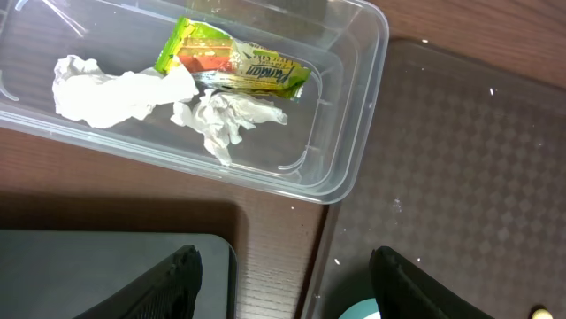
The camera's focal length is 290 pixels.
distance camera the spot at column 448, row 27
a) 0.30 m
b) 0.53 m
a
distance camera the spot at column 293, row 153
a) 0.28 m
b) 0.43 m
a
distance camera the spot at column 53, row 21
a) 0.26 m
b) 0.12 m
a
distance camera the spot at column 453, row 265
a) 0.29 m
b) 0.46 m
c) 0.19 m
a
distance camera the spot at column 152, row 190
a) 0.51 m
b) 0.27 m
b
